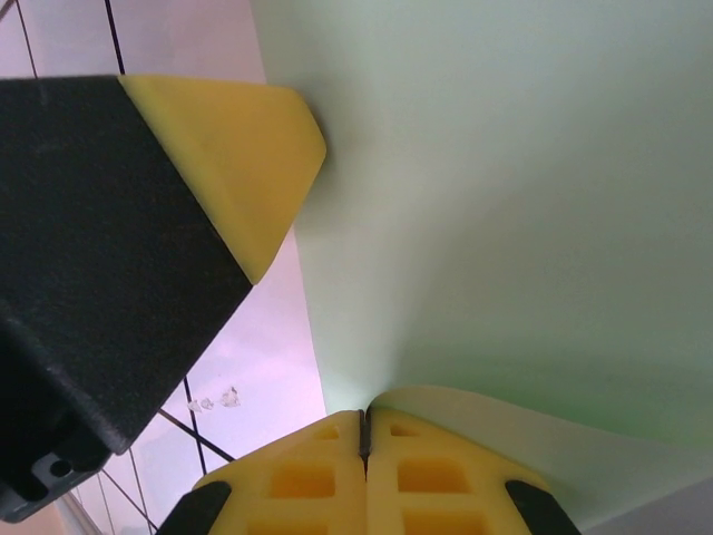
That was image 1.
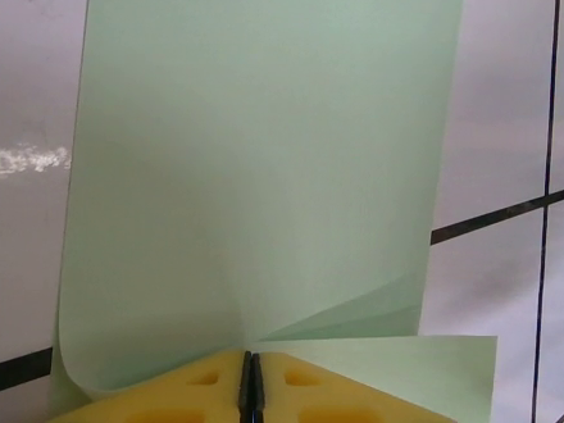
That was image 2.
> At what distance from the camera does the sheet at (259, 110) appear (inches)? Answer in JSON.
{"result_in": 4}
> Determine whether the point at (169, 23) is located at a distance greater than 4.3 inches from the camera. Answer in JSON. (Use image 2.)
{"result": false}
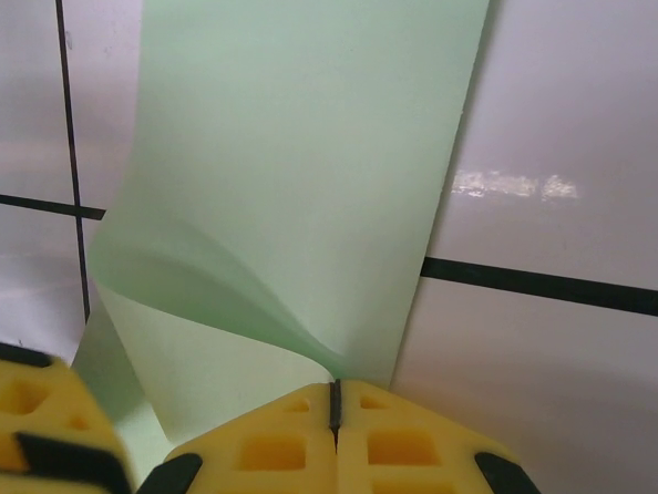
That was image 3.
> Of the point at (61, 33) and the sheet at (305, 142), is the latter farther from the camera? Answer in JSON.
{"result": false}
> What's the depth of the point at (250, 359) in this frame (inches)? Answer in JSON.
{"result_in": 4}
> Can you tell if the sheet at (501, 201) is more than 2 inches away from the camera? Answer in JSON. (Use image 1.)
{"result": true}
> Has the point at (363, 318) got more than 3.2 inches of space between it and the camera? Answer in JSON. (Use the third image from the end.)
{"result": true}
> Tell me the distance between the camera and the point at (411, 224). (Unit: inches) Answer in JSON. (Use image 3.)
{"result_in": 3}
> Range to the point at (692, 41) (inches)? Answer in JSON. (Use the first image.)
{"result_in": 2}
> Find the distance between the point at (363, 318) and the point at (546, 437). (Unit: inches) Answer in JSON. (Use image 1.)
{"result_in": 2}
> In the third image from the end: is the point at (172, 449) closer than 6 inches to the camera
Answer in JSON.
{"result": false}
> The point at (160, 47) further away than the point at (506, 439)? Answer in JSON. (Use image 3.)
{"result": true}
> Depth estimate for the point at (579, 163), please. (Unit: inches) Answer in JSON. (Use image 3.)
{"result_in": 3}
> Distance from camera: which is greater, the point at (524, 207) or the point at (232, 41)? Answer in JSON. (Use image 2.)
{"result": "point at (524, 207)"}
